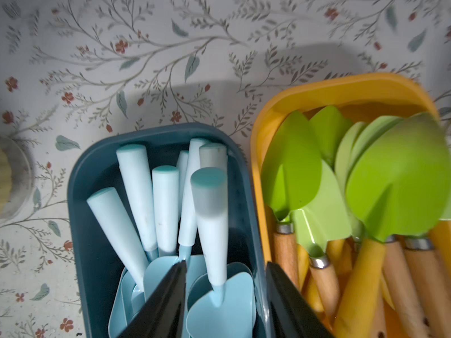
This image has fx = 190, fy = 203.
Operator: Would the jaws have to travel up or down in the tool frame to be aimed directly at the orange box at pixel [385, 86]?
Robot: up
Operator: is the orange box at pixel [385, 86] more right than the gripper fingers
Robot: yes
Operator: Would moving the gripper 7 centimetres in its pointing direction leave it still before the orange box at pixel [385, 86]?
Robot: yes
